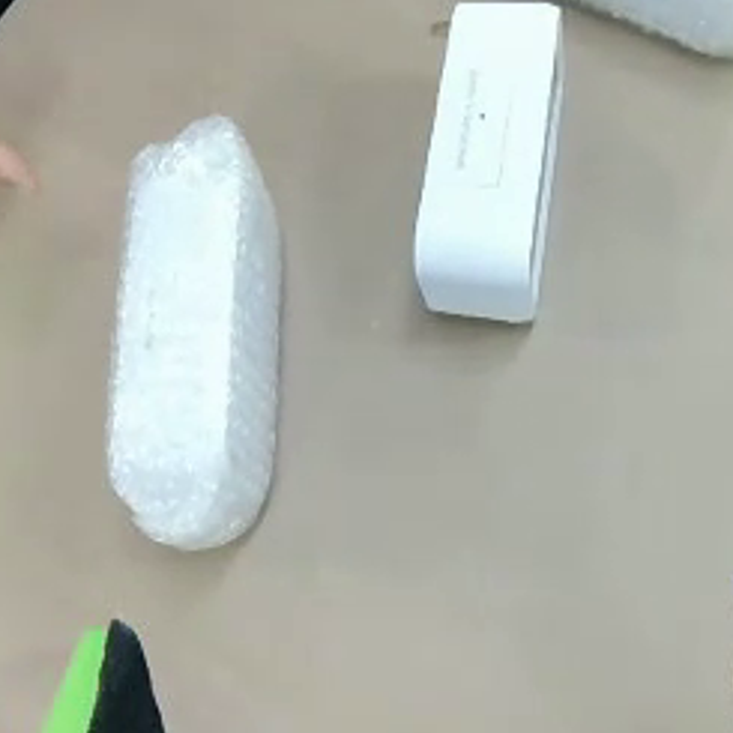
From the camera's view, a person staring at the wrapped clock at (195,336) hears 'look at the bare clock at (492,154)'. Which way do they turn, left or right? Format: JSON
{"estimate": "right"}
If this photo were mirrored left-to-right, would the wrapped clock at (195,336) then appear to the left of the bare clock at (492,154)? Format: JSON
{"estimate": "no"}
